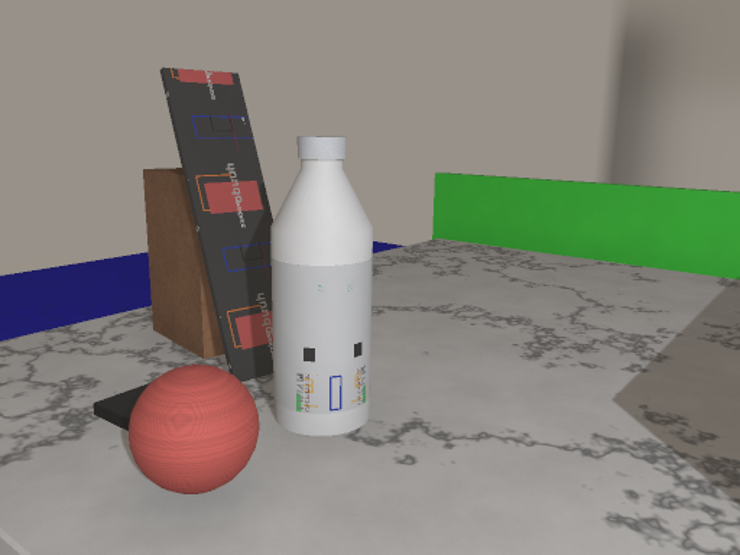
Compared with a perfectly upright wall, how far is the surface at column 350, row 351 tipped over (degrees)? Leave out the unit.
0
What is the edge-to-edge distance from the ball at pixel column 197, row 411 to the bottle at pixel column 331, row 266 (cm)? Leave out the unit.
4.3
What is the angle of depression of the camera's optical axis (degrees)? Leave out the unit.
13
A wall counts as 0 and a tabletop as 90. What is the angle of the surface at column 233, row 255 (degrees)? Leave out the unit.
22
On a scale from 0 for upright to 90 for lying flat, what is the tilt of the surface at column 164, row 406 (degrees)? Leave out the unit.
42
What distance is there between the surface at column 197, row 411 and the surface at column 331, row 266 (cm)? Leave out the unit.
11.6
